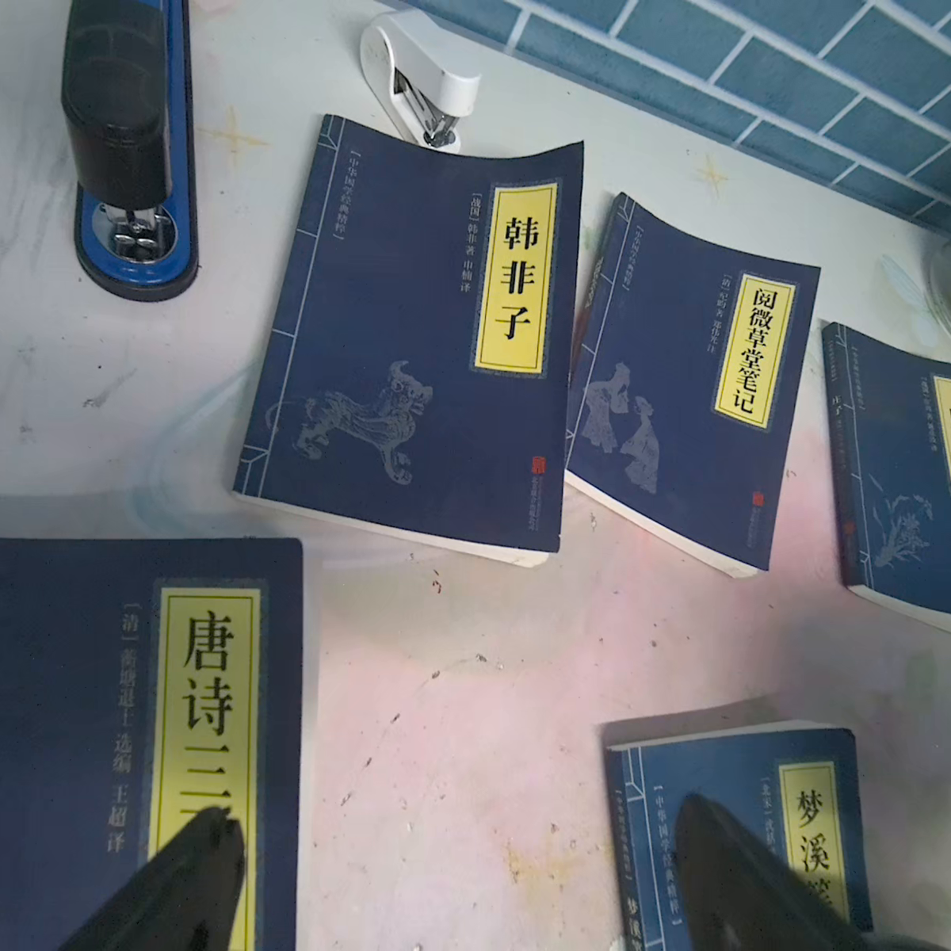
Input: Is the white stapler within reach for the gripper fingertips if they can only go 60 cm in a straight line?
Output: Yes.
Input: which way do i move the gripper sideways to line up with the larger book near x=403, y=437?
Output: Left.
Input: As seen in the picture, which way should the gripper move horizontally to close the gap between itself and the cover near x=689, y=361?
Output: Right.
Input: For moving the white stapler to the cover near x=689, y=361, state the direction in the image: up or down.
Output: Down.
